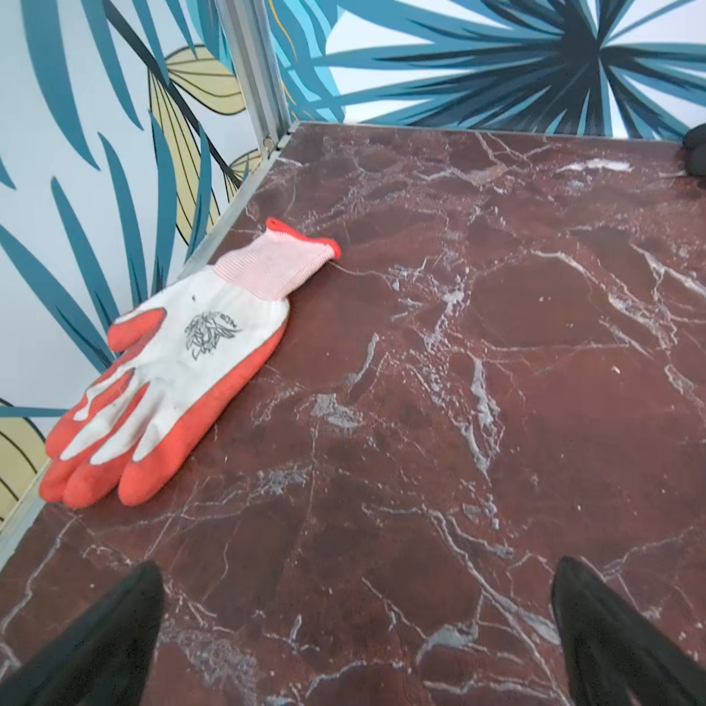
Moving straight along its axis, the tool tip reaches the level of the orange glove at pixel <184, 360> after 0.156 m.
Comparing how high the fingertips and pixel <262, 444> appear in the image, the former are lower.
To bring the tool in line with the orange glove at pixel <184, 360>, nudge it left.
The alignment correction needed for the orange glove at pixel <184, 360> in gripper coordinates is 0.107 m to the left and 0.028 m down.
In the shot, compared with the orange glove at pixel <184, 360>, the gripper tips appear lower.
